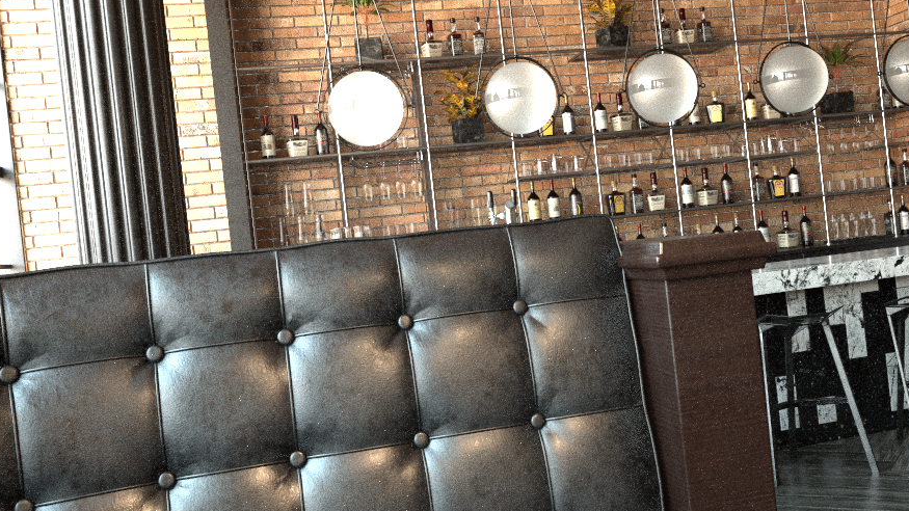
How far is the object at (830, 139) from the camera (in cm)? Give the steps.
Opposite edges: (830, 126), (830, 156)
Real span ~ 22.2 cm
Span in pixels = 156 - 126 = 30 px
Focal length ~ 920 px
Depth = focal length * real span / span in pixels = 920 * 22.2 / 30 = 680.8 cm
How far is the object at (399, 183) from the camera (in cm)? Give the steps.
Opposite edges: (398, 162), (398, 199)
Real span ~ 24.1 cm
Span in pixels = 199 - 162 = 37 px
Depth = focal length * real span / span in pixels = 920 * 24.1 / 37 = 599.2 cm
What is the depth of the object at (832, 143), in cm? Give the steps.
Opposite edges: (833, 129), (833, 157)
Real span ~ 20.6 cm
Span in pixels = 157 - 129 = 28 px
Depth = focal length * real span / span in pixels = 920 * 20.6 / 28 = 676.9 cm
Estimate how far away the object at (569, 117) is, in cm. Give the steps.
Opposite edges: (565, 95), (570, 135)
Real span ~ 27.2 cm
Span in pixels = sqrt((570 - 565)**2 + (135 - 95)**2) = 40 px
Depth = focal length * real span / span in pixels = 920 * 27.2 / 40 = 625.6 cm
